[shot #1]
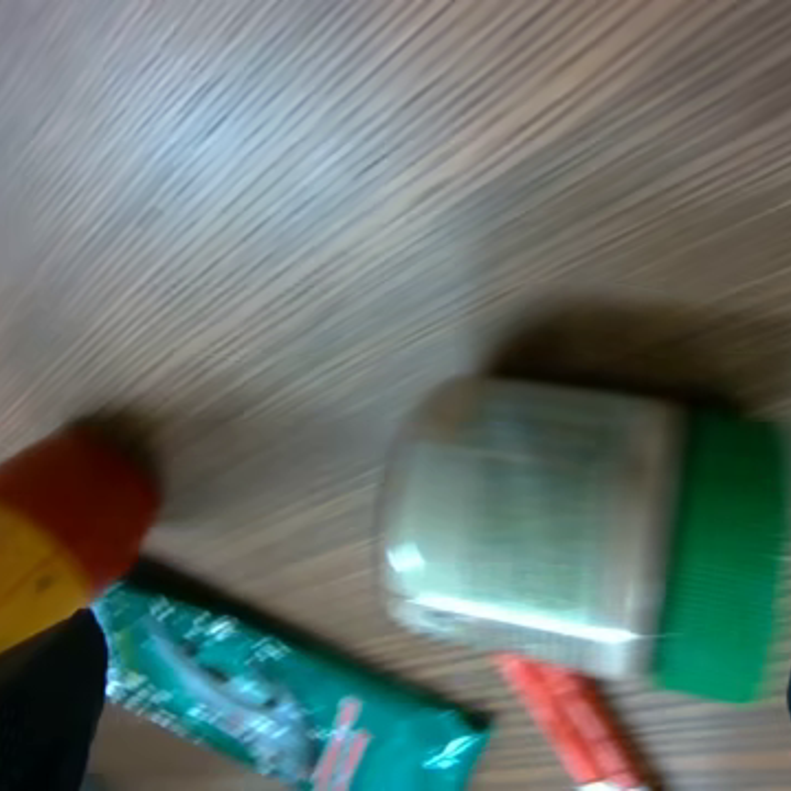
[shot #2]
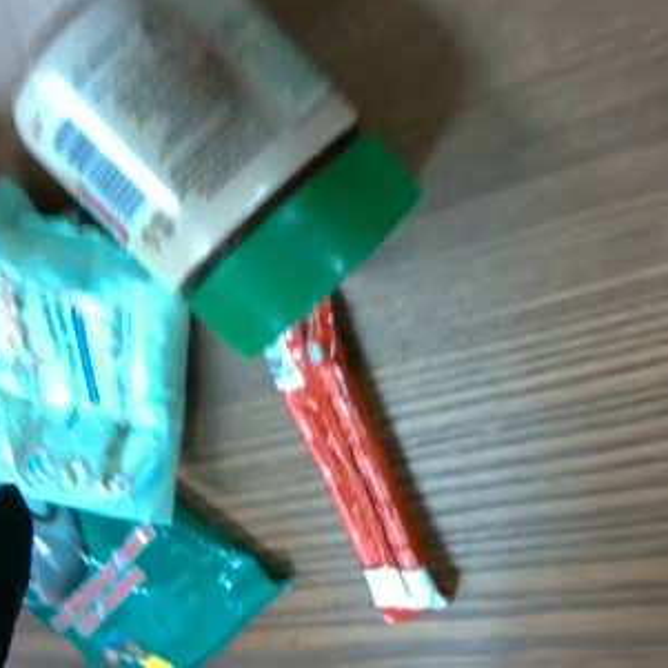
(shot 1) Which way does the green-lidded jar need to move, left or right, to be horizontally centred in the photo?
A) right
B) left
B)
